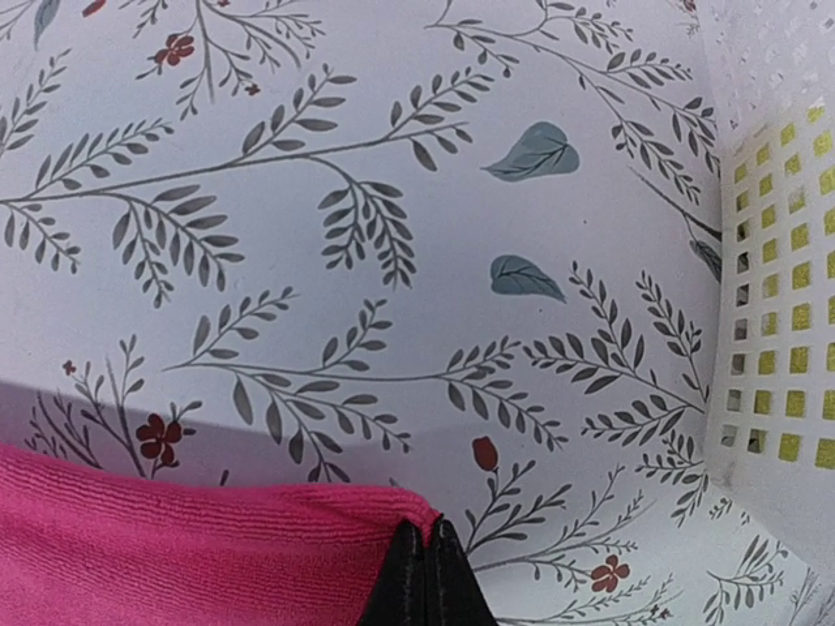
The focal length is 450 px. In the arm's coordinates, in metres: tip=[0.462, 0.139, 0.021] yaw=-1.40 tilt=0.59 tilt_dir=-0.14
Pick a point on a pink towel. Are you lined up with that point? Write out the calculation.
Pink towel: pixel (99, 548)
Where the gripper would land: (414, 517)
Offset right in the picture ≈ -0.081 m
Offset up in the picture ≈ -0.006 m
Picture right, in the arm's axes = (cos(yaw), sin(yaw)) = (cos(-1.40), sin(-1.40)) = (0.170, -0.985)
Picture up, in the arm's axes = (-sin(yaw), cos(yaw)) = (0.985, 0.170)
Move = offset right × picture right + offset up × picture up = -0.081 × (0.170, -0.985) + (-0.006) × (0.985, 0.170) = (-0.020, 0.079) m
Goal = tip + move = (0.462, 0.139) + (-0.020, 0.079) = (0.442, 0.218) m
Distance to move = √((-0.020)² + 0.079²) = 0.081 m
Lined up (within 0.02 m)? 0.081 ≥ 0.02, so no
